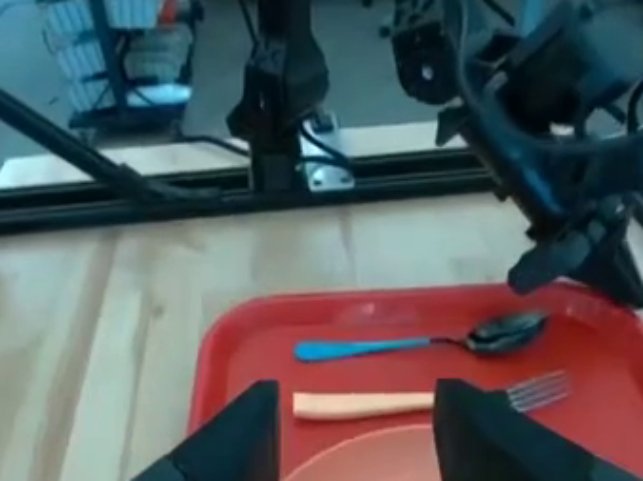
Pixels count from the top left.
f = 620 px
- If the robot turns its camera a little to the right, does the spoon at (510, 331) move toward the middle of the view?
= yes
- Which side of the spoon at (510, 331) do I put my fingers on to slide it closer to the gripper, left or right, in the camera view?
= right
